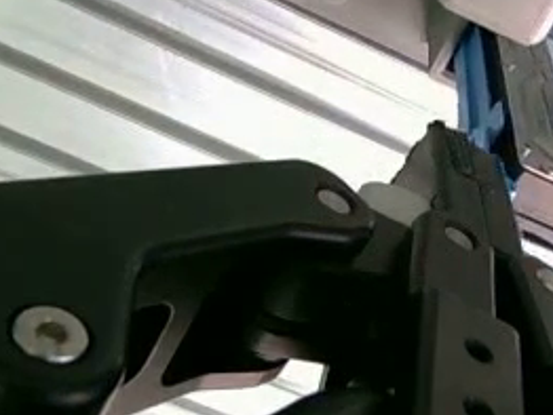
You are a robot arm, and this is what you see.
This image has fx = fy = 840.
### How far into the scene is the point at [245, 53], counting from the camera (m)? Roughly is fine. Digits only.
0.37

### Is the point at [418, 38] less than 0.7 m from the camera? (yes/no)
Yes

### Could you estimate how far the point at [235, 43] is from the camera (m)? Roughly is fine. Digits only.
0.37

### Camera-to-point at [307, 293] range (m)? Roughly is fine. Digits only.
0.11

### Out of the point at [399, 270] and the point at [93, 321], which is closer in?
point at [93, 321]

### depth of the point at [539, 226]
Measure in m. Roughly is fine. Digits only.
0.21

